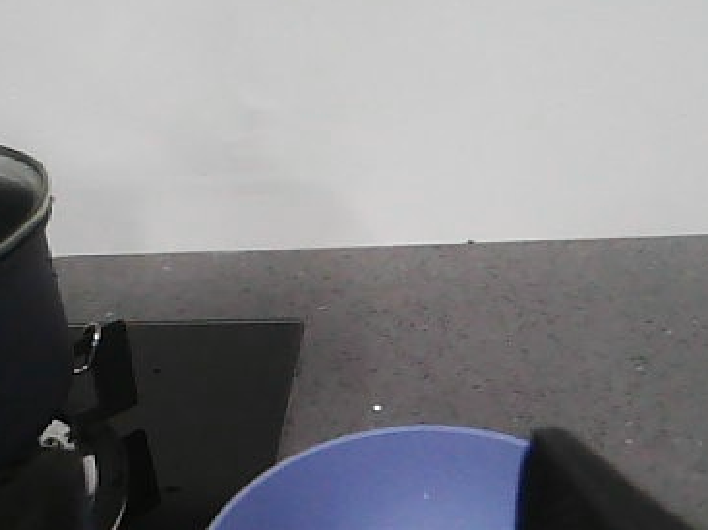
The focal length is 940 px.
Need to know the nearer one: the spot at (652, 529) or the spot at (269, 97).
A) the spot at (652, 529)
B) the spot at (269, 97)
A)

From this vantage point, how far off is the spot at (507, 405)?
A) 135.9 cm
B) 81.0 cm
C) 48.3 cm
C)

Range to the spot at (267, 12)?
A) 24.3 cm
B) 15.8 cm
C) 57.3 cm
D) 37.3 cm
C)

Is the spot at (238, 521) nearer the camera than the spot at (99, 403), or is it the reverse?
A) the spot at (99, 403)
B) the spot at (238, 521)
B)

